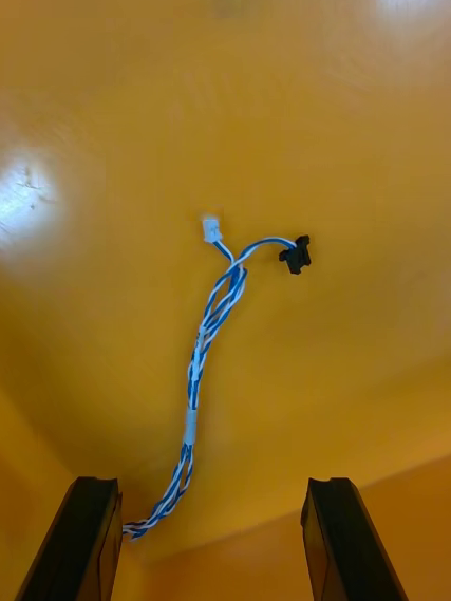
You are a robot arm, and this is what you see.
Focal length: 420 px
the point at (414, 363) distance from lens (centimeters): 17.4
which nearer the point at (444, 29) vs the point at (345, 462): point at (444, 29)
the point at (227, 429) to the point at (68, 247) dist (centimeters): 10.3
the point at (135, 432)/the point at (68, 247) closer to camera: point at (68, 247)
